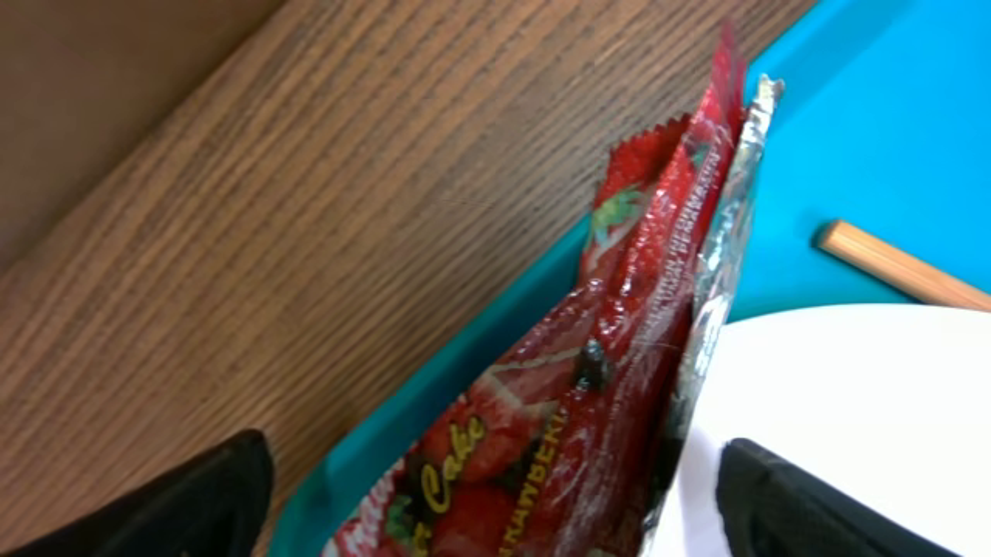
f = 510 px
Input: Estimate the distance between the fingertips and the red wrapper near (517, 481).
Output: 1.4 cm
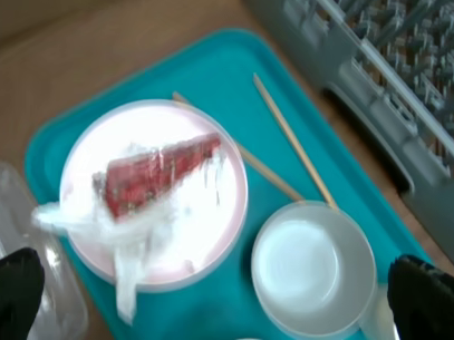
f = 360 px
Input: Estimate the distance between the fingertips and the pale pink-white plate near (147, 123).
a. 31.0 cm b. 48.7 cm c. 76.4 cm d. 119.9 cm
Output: a. 31.0 cm
